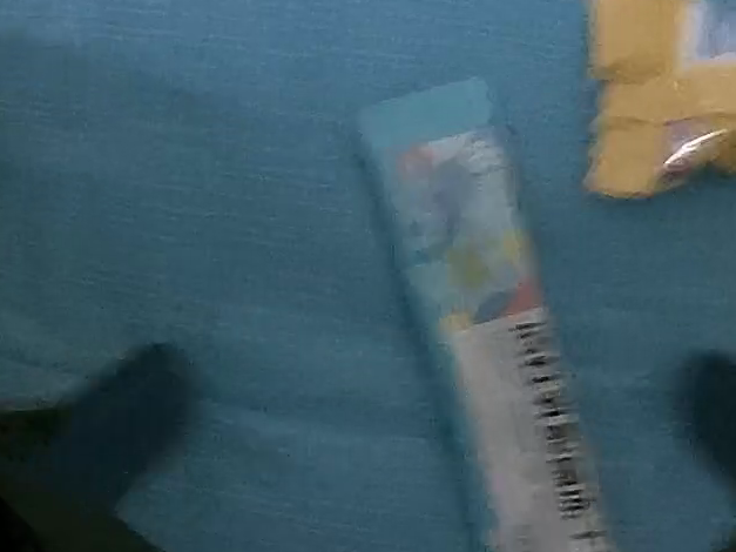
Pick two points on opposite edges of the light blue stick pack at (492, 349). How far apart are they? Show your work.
Actual size ≈ 2.1 cm
Opposite edges: (438, 366), (552, 332)
Apparent size = √((552 - 438)² + (366 - 332)²) = 119 px
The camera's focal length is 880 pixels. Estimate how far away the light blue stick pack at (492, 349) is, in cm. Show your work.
Distance = focal length × actual size / apparent size = 880 × 2.1 / 119 = 15.5 cm
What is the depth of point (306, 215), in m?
0.154
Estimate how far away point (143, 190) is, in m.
0.154
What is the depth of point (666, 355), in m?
0.148
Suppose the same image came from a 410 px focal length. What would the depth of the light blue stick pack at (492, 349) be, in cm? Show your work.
Distance = focal length × actual size / apparent size = 410 × 2.1 / 119 = 7.2 cm
